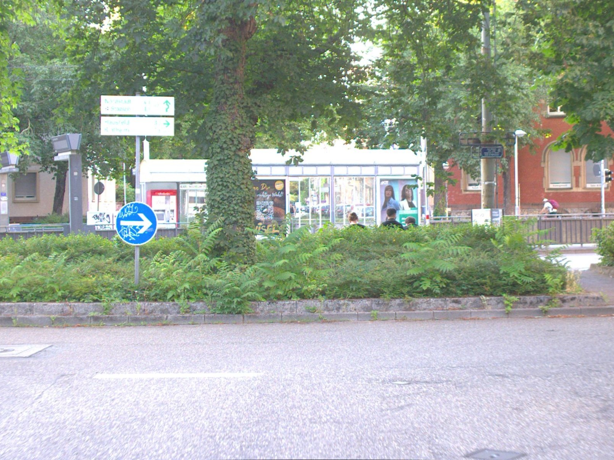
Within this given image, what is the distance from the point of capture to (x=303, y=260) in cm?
1782

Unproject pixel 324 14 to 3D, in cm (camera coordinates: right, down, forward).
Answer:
(31, -380, 2331)

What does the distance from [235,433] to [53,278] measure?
1003 cm

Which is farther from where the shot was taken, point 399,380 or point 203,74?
point 203,74

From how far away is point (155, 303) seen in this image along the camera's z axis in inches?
697

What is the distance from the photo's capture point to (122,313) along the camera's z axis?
17.7m

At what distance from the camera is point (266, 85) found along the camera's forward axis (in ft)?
68.4

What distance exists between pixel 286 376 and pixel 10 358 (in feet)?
10.7

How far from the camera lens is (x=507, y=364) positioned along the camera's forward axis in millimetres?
12321

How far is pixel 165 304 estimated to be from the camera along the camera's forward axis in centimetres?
1782

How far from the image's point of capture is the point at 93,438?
8488 mm

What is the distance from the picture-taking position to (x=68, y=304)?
1776 cm

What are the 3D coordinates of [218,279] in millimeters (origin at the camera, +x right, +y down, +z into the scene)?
(-1186, 660, 17707)

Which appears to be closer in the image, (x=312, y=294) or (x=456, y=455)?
(x=456, y=455)

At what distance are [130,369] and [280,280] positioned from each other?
19.5 ft

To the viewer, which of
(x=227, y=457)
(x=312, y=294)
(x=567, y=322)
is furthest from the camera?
(x=312, y=294)

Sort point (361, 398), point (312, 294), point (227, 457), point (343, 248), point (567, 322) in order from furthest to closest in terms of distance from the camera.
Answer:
point (343, 248), point (312, 294), point (567, 322), point (361, 398), point (227, 457)

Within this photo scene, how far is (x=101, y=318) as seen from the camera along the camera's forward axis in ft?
57.6

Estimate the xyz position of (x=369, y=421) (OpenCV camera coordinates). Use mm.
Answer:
(433, 1311, 9059)

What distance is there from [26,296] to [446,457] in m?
11.1

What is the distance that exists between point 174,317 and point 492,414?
868 centimetres

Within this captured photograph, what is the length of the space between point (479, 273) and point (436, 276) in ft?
2.20

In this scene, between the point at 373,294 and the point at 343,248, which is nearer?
the point at 373,294
